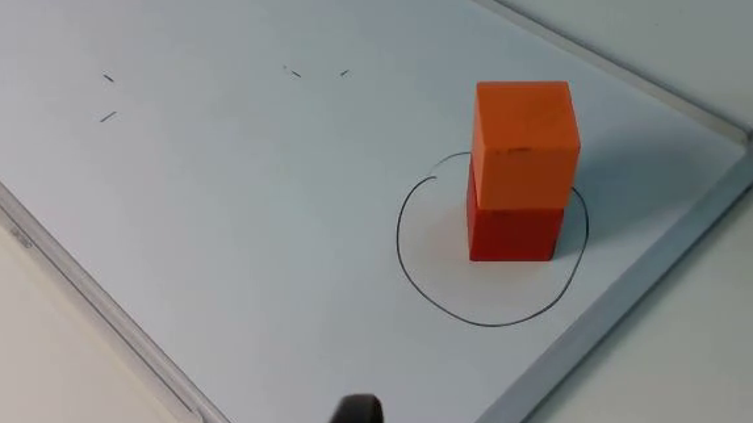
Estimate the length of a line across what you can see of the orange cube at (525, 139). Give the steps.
True size ≈ 6.9 cm
Edge pixels: (525, 82), (525, 208)
Size in pixels = 208 − 82 = 126 px
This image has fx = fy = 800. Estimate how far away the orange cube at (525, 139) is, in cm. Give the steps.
Distance from the camera = focal length × true size / size in pixels = 800 × 6.9 / 126 = 43.8 cm
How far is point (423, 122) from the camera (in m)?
0.568
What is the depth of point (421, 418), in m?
0.423
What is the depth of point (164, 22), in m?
0.645
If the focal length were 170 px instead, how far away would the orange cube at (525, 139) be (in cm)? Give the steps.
Distance from the camera = focal length × true size / size in pixels = 170 × 6.9 / 126 = 9.3 cm
